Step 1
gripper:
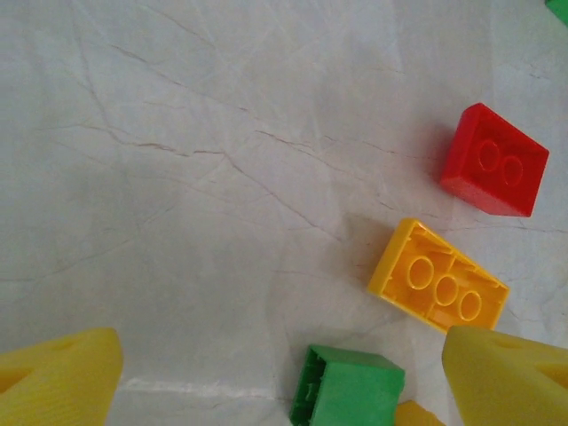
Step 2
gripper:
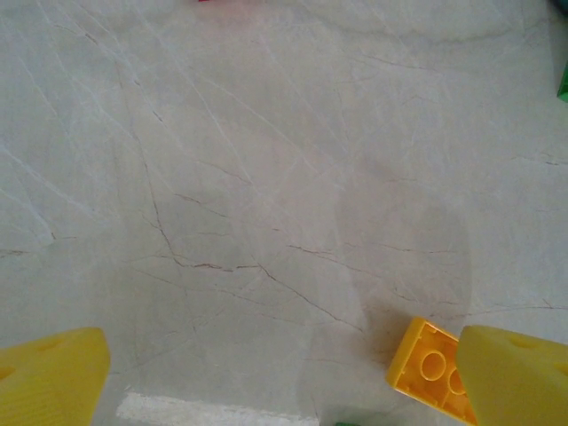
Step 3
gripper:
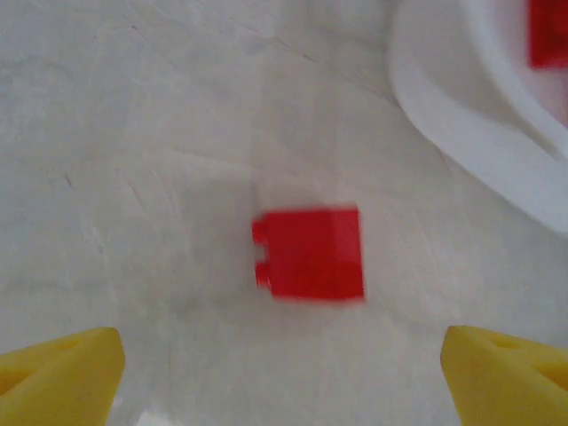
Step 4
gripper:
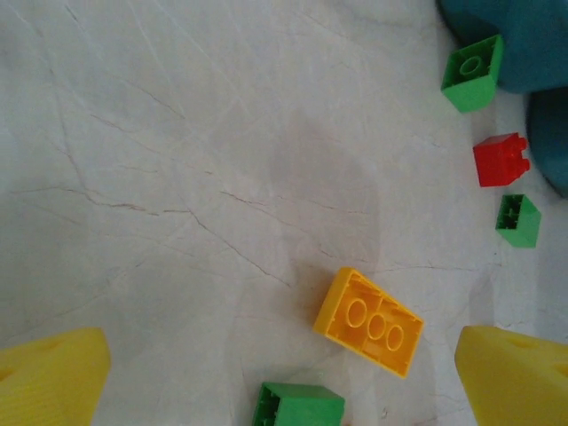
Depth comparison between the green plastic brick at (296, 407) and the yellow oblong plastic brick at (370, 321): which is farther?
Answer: The yellow oblong plastic brick.
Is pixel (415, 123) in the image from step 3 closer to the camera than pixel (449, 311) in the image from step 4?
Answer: Yes.
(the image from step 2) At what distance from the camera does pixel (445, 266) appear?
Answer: 17.6 cm.
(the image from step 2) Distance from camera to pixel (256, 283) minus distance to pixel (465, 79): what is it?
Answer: -2.7 cm.
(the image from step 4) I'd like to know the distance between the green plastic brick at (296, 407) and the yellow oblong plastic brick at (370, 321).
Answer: 5.2 cm.
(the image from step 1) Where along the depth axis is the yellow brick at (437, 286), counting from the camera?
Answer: 14.1 cm.
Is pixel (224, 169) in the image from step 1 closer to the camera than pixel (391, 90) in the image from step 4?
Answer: Yes.
